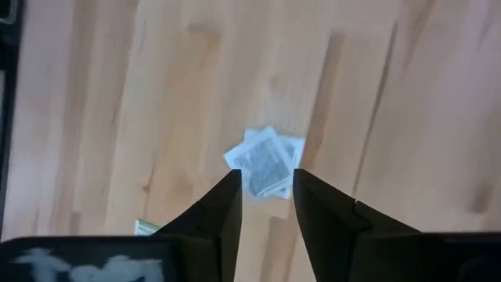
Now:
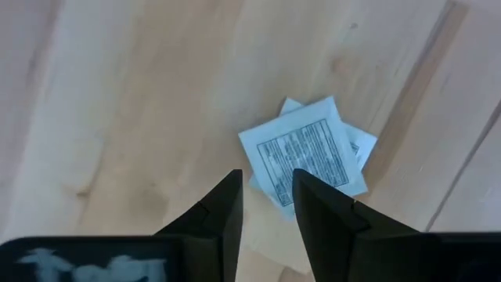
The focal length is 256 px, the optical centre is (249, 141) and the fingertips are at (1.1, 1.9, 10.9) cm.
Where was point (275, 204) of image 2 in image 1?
[249, 195]
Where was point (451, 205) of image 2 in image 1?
[364, 175]
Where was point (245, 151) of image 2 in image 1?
[228, 164]
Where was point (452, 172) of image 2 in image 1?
[358, 153]
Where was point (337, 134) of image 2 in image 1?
[278, 146]
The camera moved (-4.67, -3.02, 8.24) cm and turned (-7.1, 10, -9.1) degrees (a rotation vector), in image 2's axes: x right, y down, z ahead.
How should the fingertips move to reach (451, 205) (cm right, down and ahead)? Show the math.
Match in image 1: (364, 175)
Lens distortion: small
Corrected for the turn = (364, 175) rotated by (7.1, -10, 9.1) degrees = (309, 155)
Disparity in x = 309 − 451 = -142 px
Pixels from centre = 309 − 249 = 60 px
Depth = (focal length × move right − pixels from centre × move ahead) / disparity = (256 × (-4.67) − 60 × 8.24) / (-142) = (-1195.52 − 494.4) / (-142) = -1689.92 / (-142) = 11.9 cm
Right of the camera = (x − centre x) × depth / focal length = (451 − 249) × 11.9 / 256 = 9.4 cm
Down from the camera = (y − centre y) × depth / focal length = (205 − 141) × 11.9 / 256 = 3.0 cm
From the fingertips = (right, down, depth) − fingertips = (9.4, 3.0, 11.9) − (1.1, 1.9, 10.9) = (8.3, 1.1, 1.0) cm
Between the fingers? no
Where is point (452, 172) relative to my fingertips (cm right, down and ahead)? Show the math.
Match in image 1: (358, 153)
Lens distortion: small
Corrected for the turn = (358, 153) rotated by (7.1, -10, 9.1) degrees = (308, 134)
Disparity in x = 308 − 452 = -144 px
Pixels from centre = 308 − 249 = 59 px
Depth = (focal length × move right − pixels from centre × move ahead) / disparity = (256 × (-4.67) − 59 × 8.24) / (-144) = (-1195.52 − 486.16) / (-144) = -1681.68 / (-144) = 11.7 cm
Right of the camera = (x − centre x) × depth / focal length = (452 − 249) × 11.7 / 256 = 9.3 cm
Down from the camera = (y − centre y) × depth / focal length = (172 − 141) × 11.7 / 256 = 1.4 cm
From the fingertips = (right, down, depth) − fingertips = (9.3, 1.4, 11.7) − (1.1, 1.9, 10.9) = (8.2, -0.5, 0.8) cm
Between the fingers? no
